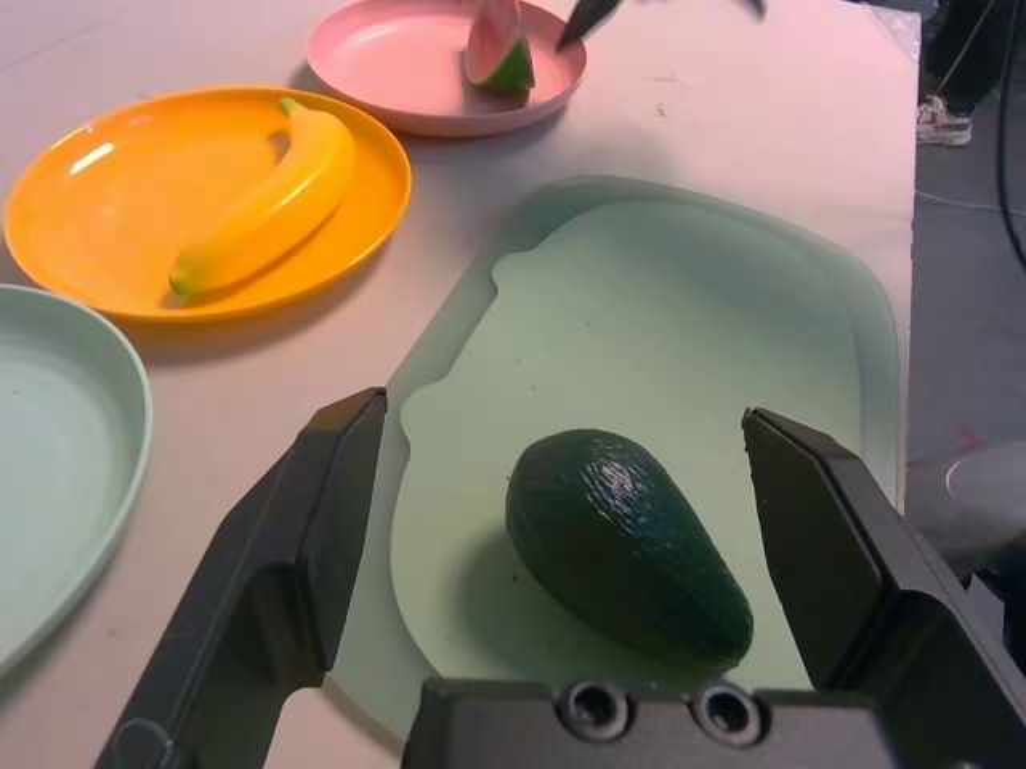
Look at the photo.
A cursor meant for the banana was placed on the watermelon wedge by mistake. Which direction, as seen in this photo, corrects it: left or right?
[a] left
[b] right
[a] left
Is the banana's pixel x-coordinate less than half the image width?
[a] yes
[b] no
[a] yes
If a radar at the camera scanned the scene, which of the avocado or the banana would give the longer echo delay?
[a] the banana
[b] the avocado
[a] the banana
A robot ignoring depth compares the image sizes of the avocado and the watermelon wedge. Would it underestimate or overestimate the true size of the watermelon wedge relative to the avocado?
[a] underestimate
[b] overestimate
[a] underestimate
